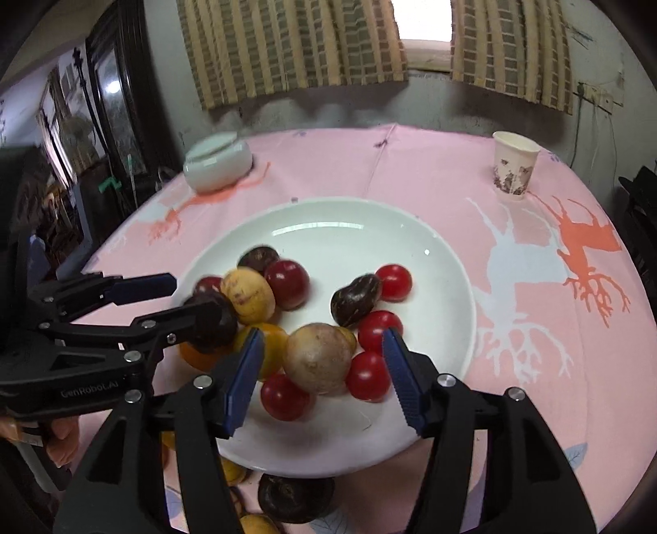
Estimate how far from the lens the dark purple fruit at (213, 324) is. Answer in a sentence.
Measured from the camera, the dark purple fruit at (213, 324) is 0.147 meters away.
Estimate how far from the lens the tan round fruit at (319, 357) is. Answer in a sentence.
Measured from the camera, the tan round fruit at (319, 357) is 0.131 meters away.
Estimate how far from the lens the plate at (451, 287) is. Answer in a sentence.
Measured from the camera, the plate at (451, 287) is 0.180 meters away.
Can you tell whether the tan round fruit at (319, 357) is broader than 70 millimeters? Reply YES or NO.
NO
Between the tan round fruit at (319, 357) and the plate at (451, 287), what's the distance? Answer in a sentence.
In the real scene, the tan round fruit at (319, 357) and the plate at (451, 287) are separated by 0.118 meters, point to point.
